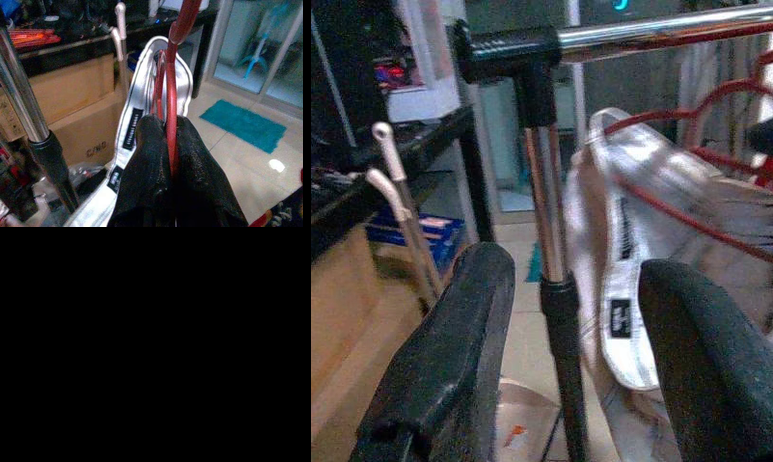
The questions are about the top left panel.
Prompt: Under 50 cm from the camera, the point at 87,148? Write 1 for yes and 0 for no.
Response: 0

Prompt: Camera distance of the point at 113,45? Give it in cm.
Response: 73 cm

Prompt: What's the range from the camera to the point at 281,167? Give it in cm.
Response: 103 cm

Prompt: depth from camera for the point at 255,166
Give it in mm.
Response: 1031 mm

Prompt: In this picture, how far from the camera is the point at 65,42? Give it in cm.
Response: 62 cm

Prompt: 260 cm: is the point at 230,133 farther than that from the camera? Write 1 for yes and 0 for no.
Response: 0

